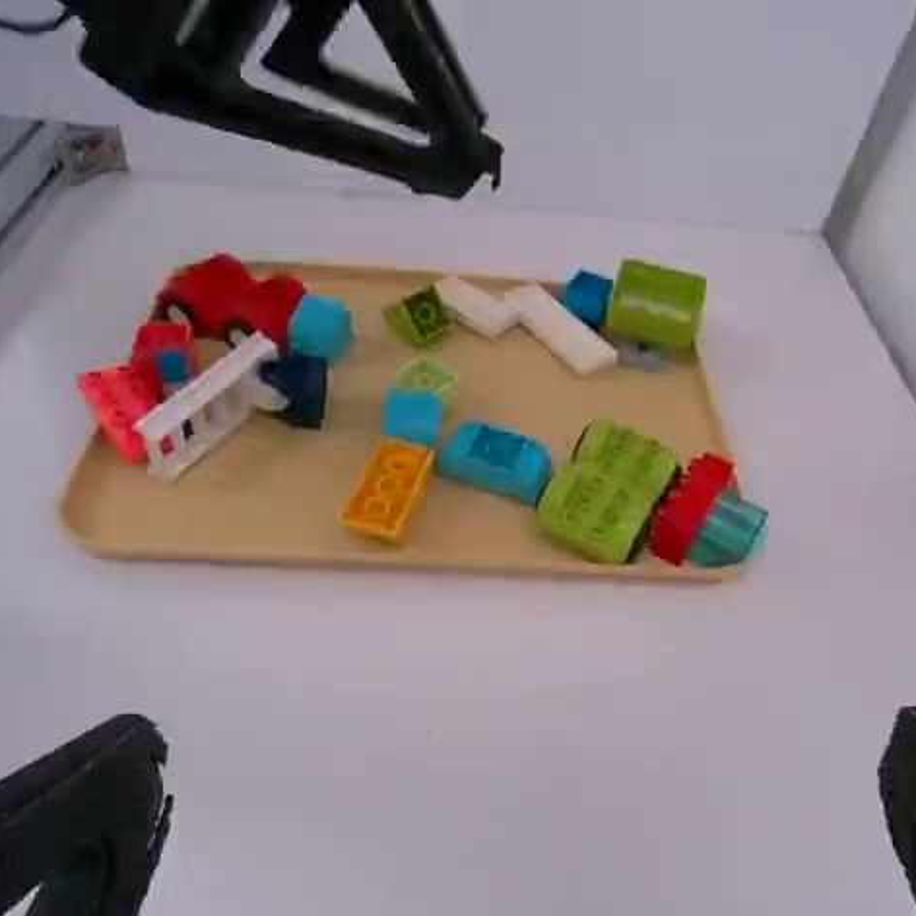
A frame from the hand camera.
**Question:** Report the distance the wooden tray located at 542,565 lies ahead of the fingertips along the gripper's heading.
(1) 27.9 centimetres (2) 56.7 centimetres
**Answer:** 1

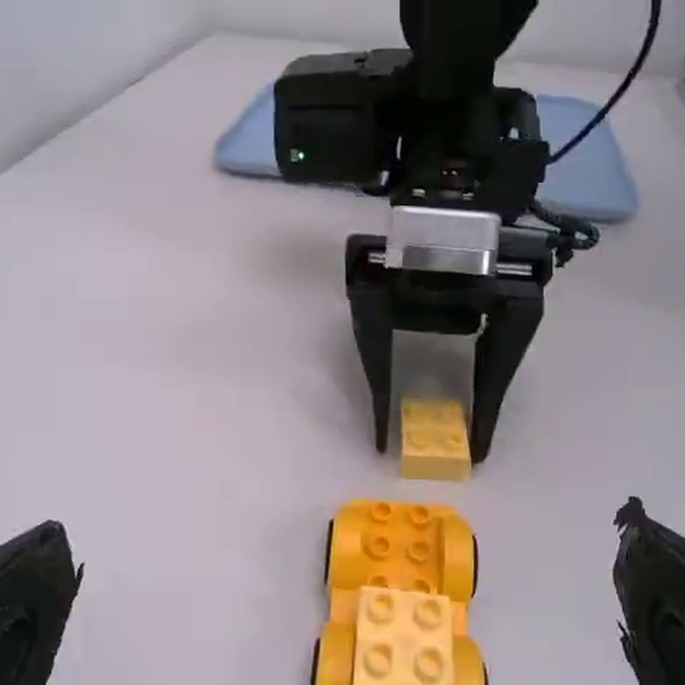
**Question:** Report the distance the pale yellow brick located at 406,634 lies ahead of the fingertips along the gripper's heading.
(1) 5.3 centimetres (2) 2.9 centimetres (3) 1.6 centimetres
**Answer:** 1

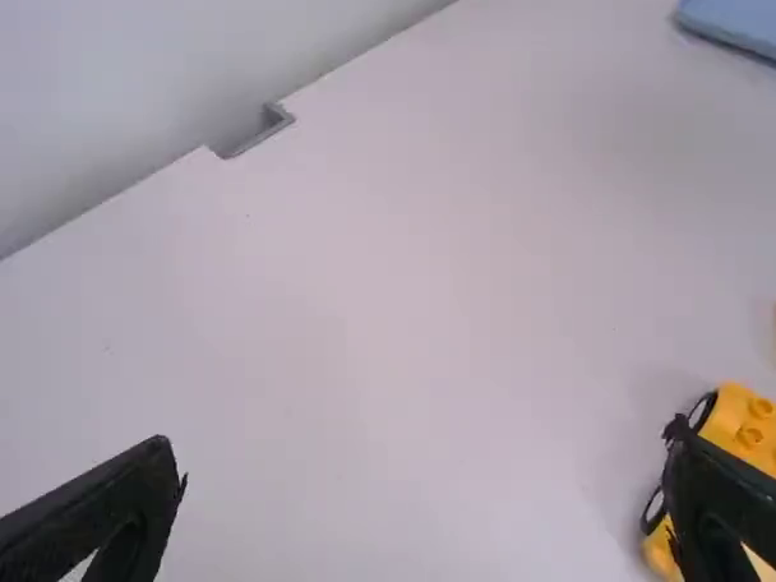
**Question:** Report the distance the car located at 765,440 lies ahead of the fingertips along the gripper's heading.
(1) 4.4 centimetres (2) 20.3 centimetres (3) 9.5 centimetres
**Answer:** 3

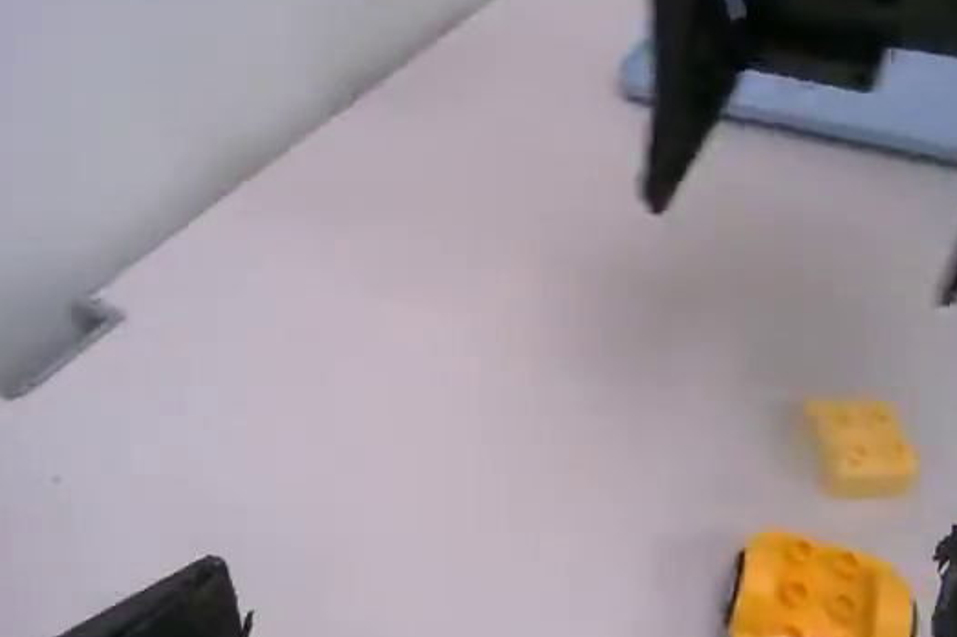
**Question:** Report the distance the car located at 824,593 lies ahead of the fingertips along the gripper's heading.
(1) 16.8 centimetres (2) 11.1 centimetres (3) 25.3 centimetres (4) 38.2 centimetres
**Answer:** 2

